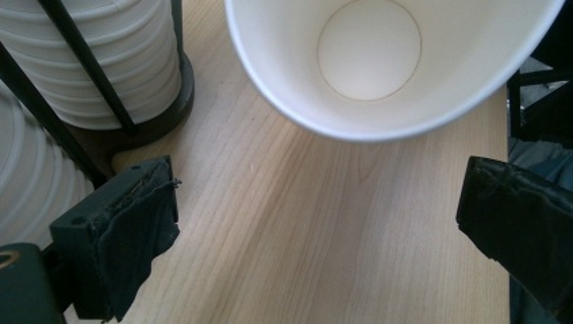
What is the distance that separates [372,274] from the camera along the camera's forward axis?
19.5 cm

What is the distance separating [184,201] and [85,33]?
0.106 m

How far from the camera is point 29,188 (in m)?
0.109

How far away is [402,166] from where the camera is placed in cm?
23.7

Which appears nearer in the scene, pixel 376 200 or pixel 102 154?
pixel 102 154

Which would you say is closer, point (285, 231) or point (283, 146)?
point (285, 231)

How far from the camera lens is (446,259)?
0.211m

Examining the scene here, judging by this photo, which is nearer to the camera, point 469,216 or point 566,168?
point 469,216

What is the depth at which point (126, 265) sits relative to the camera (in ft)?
0.220

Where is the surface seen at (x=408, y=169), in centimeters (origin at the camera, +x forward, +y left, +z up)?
(23.7, -9.9, -0.6)

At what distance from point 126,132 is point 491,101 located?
329 mm

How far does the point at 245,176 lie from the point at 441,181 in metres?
0.159

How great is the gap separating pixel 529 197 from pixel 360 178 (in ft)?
0.525

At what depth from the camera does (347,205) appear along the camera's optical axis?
0.213 meters

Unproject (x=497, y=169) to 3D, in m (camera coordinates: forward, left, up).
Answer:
(0.071, -0.051, -0.002)

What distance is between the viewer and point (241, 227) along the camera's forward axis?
0.190 meters

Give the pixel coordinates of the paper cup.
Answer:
[379, 61]

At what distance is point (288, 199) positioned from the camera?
8.08 inches
